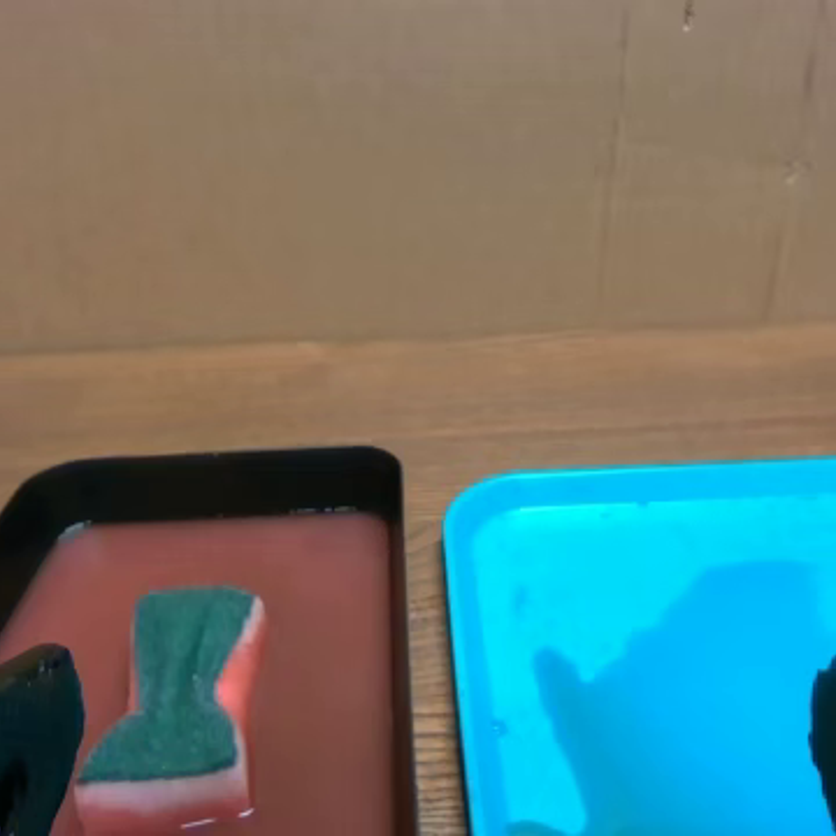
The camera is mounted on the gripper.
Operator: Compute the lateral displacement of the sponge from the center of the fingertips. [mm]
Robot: 91 mm to the left, roughly.
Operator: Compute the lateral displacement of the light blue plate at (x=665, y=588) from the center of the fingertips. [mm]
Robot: 102 mm to the right, roughly.
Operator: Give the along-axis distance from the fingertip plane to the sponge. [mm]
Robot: Looks like 95 mm.
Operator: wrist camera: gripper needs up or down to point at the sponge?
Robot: I'd say down.
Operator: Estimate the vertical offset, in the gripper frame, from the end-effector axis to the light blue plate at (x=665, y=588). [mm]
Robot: Move the gripper 155 mm down.
